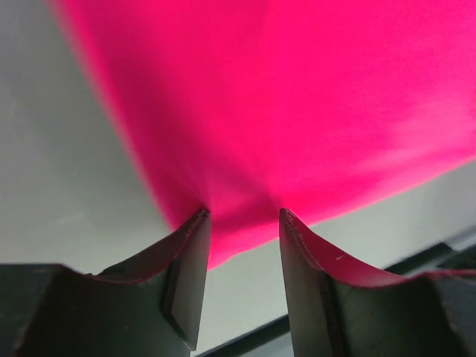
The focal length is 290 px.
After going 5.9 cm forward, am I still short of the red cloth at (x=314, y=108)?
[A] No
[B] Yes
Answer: A
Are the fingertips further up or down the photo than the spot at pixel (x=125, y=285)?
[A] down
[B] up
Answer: B
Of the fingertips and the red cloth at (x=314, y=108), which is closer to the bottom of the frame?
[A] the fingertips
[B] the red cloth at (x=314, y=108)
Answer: A
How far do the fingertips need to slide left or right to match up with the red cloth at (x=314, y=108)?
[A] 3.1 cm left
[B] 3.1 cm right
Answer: B
